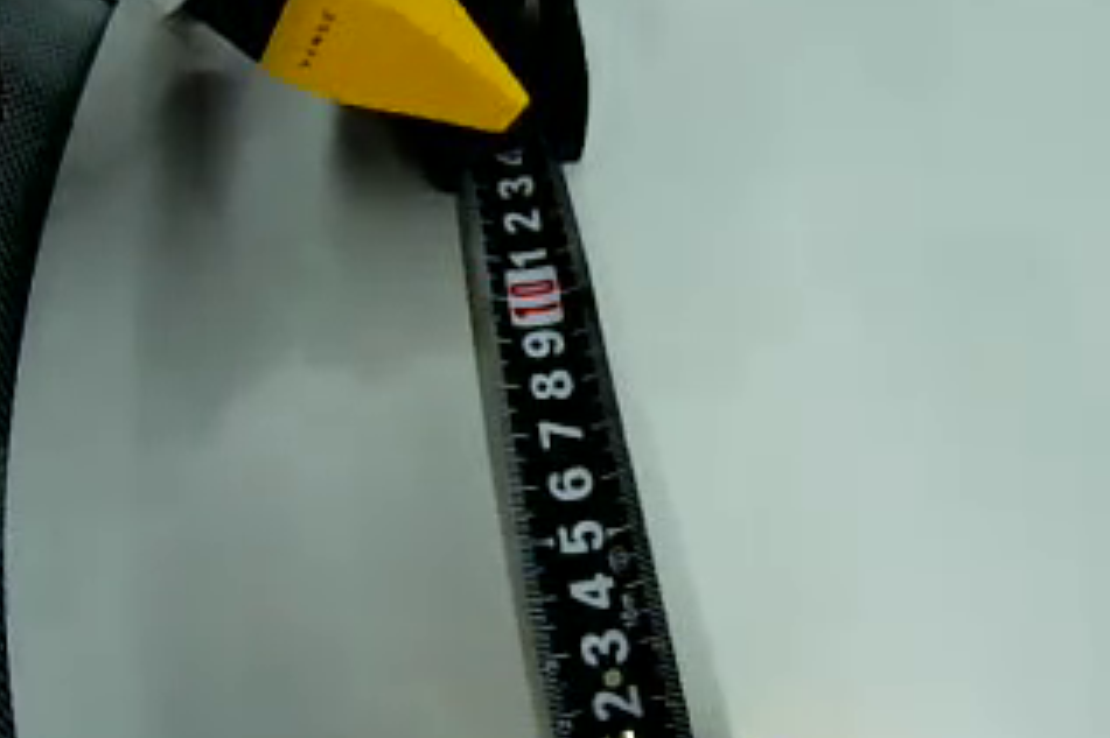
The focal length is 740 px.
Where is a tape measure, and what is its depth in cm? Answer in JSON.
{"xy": [600, 638], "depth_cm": 11.4}
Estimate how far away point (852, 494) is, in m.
0.144
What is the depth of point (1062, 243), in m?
0.162
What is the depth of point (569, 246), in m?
0.142
